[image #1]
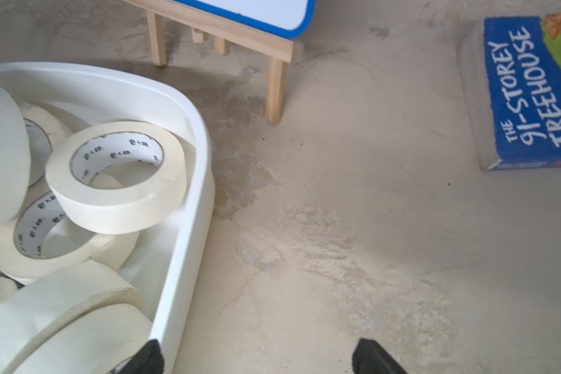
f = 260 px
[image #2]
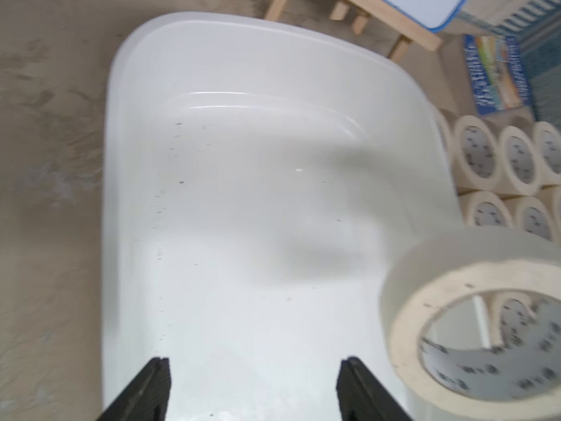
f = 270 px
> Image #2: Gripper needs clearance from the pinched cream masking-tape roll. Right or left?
Left.
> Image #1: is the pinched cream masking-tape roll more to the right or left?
Left.
